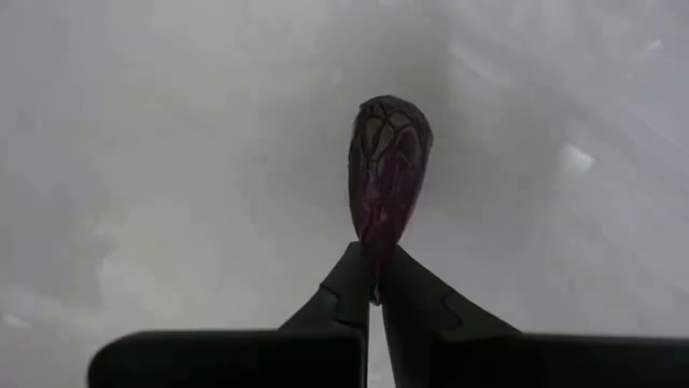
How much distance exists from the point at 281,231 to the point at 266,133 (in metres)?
0.04

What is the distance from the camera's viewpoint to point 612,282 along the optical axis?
12.8 cm

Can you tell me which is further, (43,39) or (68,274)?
(68,274)

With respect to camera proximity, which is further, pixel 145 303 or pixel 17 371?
pixel 17 371

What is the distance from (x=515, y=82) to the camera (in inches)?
4.26

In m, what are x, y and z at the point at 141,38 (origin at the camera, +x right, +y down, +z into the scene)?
(-0.070, -0.054, 0.118)

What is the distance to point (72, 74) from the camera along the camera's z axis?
0.12m

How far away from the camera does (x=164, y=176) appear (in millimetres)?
136

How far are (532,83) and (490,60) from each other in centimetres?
1.5

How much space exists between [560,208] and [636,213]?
0.98 inches

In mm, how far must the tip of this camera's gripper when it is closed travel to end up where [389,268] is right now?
20

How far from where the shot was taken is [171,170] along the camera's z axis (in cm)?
13.4

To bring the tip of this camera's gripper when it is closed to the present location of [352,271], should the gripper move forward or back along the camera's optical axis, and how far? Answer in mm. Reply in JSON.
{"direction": "back", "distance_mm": 25}

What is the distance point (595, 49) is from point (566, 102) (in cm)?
1.6

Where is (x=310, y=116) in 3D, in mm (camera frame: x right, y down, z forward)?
(-12, -27, 120)

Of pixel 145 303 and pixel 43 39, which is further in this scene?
pixel 145 303

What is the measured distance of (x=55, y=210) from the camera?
14.9 centimetres

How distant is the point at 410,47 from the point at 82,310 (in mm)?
190

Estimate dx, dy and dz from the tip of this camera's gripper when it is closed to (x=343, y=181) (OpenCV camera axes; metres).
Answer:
(-0.011, -0.024, 0.018)

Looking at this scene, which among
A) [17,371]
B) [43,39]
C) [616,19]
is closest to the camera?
[616,19]

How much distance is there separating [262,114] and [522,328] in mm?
132

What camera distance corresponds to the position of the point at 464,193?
0.12m

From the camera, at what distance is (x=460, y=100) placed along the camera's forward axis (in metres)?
0.11

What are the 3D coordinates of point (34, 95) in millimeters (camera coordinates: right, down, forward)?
(-117, -38, 130)

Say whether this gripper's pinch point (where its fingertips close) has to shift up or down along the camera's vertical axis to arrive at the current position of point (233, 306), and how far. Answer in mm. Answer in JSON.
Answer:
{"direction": "down", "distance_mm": 30}

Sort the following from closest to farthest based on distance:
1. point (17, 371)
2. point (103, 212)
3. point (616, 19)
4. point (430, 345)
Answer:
point (430, 345)
point (616, 19)
point (103, 212)
point (17, 371)

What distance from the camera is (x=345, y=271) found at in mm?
84
